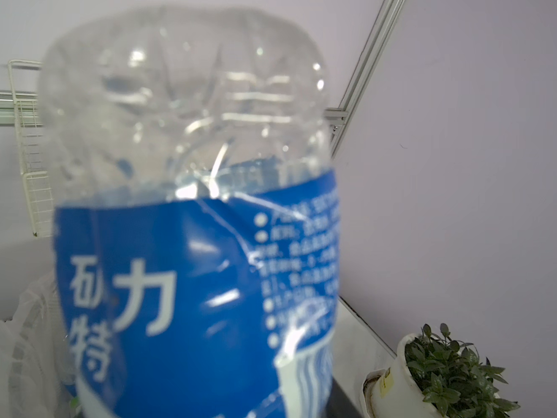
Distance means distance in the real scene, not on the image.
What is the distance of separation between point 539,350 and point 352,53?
0.649 m

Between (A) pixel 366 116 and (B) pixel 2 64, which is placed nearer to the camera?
(B) pixel 2 64

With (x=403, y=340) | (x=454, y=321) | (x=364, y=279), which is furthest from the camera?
(x=364, y=279)

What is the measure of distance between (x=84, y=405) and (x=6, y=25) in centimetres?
41.6

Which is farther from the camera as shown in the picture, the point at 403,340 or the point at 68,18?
the point at 403,340

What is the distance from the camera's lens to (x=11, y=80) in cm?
28.6

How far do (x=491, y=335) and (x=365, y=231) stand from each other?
11.95 inches

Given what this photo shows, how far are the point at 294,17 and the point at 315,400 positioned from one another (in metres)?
0.591

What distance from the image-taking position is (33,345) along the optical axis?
214mm

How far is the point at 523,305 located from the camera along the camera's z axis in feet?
2.076

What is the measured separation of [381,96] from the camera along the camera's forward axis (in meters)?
0.734

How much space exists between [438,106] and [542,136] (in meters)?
0.165

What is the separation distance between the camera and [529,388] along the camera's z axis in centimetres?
64.8

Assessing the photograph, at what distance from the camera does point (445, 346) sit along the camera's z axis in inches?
21.34

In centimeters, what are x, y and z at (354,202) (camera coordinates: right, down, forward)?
(19.3, -1.6, 82.6)

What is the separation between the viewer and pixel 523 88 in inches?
22.84

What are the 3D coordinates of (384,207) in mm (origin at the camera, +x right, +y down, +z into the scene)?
(250, -3, 774)

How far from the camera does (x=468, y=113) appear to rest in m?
0.635

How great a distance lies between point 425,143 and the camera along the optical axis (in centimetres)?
69.0

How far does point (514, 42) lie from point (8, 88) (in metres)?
0.786

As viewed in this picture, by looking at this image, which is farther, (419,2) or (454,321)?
(454,321)

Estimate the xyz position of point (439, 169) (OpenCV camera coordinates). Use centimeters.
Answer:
(32.8, -7.8, 68.2)

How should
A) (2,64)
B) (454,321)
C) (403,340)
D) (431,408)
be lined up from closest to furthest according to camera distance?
(2,64) → (431,408) → (403,340) → (454,321)
